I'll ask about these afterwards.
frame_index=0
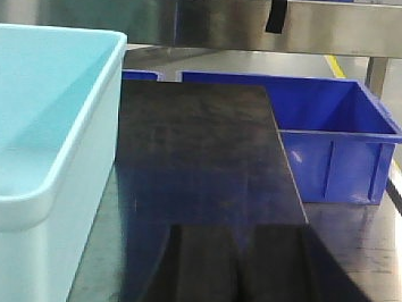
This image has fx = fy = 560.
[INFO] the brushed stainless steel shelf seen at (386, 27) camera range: 58.5 centimeters
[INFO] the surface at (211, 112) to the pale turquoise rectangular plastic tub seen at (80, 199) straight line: 27.4 centimeters
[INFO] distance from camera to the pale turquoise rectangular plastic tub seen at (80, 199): 31.5 centimeters
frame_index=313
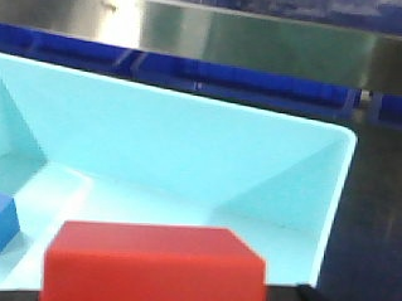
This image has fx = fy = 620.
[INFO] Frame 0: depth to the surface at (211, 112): 57.0 centimeters
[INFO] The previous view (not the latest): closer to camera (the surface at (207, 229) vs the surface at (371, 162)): the surface at (207, 229)
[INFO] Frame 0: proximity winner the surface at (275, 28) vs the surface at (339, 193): the surface at (275, 28)
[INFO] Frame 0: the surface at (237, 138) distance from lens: 51.7 centimeters
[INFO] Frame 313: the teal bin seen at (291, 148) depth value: 47.7 centimeters
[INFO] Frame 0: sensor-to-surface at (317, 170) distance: 110.4 centimeters
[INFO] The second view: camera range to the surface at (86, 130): 53.1 centimeters
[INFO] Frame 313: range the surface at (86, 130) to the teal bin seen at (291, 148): 17.5 centimeters
